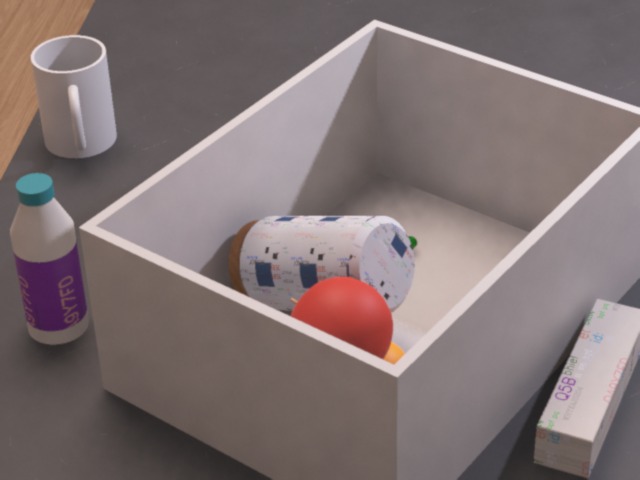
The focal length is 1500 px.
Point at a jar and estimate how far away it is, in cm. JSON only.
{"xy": [319, 253], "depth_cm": 123.8}
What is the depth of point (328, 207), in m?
1.456
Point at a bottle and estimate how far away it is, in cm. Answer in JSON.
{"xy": [47, 264], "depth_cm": 126.6}
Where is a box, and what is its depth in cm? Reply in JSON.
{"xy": [589, 390], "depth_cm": 119.4}
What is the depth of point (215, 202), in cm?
129.4
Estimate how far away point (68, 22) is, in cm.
343.1
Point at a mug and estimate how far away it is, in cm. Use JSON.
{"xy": [74, 96], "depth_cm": 148.4}
